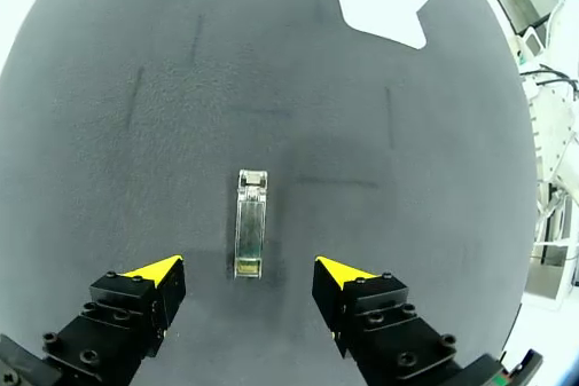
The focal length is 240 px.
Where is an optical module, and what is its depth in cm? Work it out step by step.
Pixel: (250, 223)
Opposite edges: (235, 223), (265, 225)
Apparent size = √((265 − 235)² + (225 − 223)²) = 30 px
True size ≈ 1.6 cm
Depth = focal length × true size / apparent size = 240 × 1.6 / 30 = 12.8 cm
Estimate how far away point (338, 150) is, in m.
0.137
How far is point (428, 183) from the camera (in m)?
0.141
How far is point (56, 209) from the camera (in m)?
0.117
